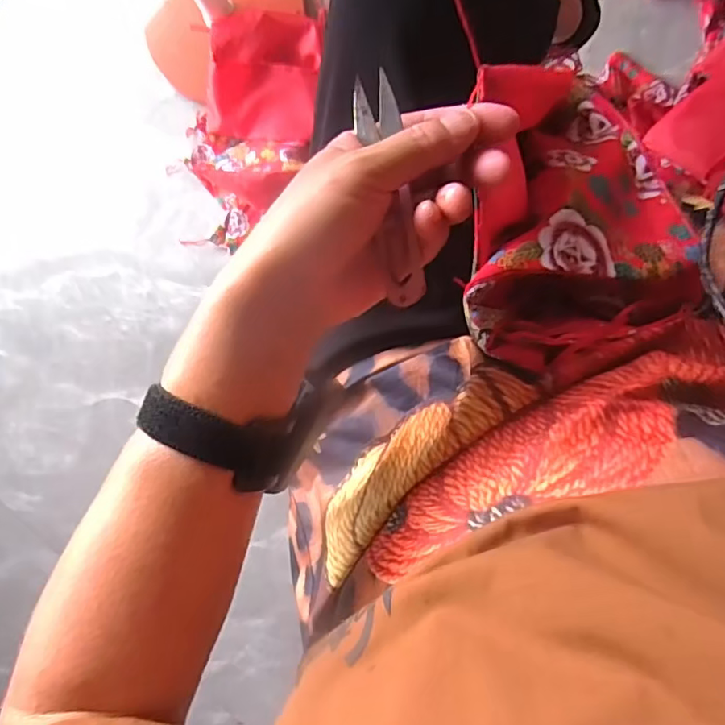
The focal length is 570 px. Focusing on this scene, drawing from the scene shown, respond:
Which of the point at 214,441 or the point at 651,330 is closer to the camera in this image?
the point at 214,441

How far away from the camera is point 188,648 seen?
26.2 centimetres

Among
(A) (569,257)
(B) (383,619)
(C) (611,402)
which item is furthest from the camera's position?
(A) (569,257)

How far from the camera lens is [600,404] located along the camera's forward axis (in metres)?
0.269

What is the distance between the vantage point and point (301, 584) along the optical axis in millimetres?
379

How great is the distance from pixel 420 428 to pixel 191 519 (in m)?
0.141

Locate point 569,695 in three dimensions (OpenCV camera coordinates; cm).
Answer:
(6.1, 9.9, 16.8)

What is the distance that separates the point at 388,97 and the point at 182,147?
2.710ft

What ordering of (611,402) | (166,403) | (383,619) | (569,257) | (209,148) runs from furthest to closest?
1. (209,148)
2. (569,257)
3. (611,402)
4. (166,403)
5. (383,619)

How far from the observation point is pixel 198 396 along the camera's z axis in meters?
0.244

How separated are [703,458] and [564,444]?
0.181 ft

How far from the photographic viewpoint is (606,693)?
6.57 inches

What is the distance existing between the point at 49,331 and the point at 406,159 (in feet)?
3.231

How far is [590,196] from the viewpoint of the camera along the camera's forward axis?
0.325 m

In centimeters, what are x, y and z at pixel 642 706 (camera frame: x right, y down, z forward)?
(8.0, 9.9, 16.3)

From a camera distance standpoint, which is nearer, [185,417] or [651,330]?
[185,417]

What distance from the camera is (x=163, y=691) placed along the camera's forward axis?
0.830 feet

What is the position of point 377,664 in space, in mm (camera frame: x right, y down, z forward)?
(6, 112, 209)

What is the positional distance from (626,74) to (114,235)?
90.4 cm

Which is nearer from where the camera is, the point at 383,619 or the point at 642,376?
the point at 383,619

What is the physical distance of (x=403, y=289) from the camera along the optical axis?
10.81 inches

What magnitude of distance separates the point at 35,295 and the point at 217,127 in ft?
1.485

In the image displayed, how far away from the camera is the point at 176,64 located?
37.65 inches
